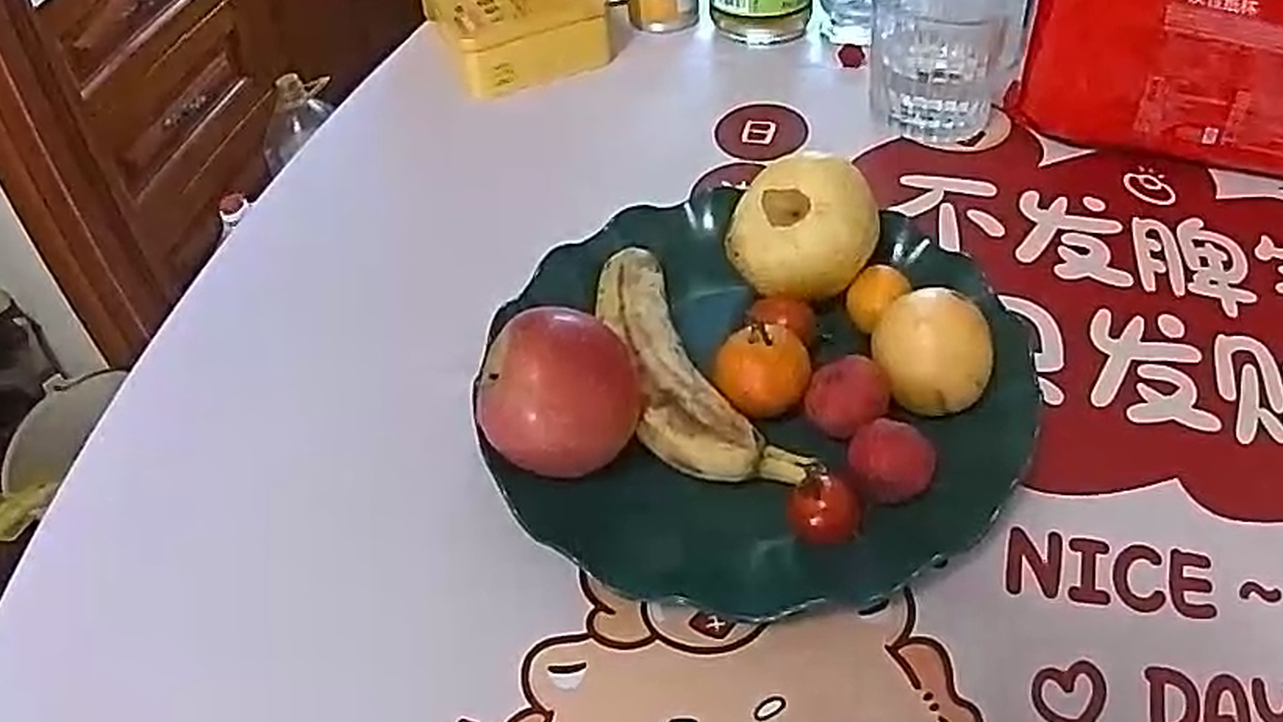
Question: If a tool must reach the apple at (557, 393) from the side not facing the yellow round fruit at (930, 343), is that left or right, from the camera's view?
Options: left | right
Answer: left

Question: If the yellow round fruit at (930, 343) slides right in the image, does the sideways gap between it and the apple get smaller?
Options: yes | no
Answer: no

